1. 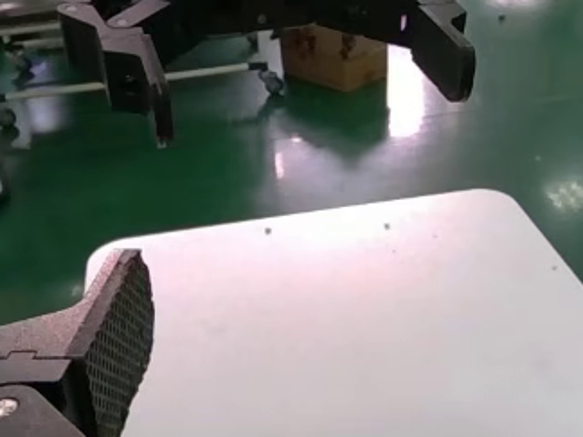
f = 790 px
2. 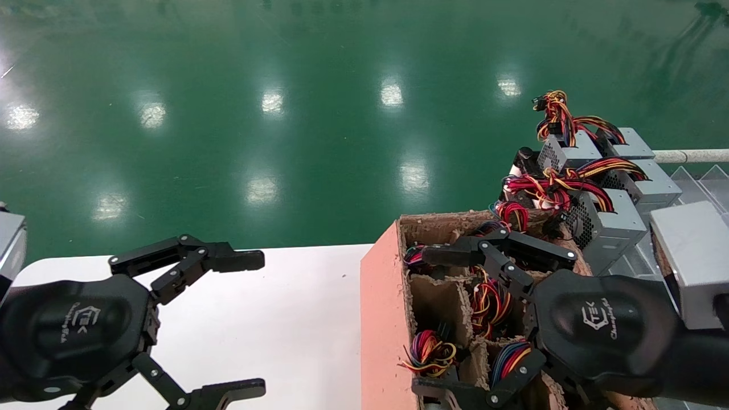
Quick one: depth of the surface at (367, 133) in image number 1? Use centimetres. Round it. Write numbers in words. two hundred sixty-three centimetres
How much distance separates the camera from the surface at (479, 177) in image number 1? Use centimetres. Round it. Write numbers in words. two hundred thirty-six centimetres
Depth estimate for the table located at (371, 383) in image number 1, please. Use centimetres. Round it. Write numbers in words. seventy-eight centimetres
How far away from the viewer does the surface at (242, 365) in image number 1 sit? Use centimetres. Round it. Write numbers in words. eighty-one centimetres
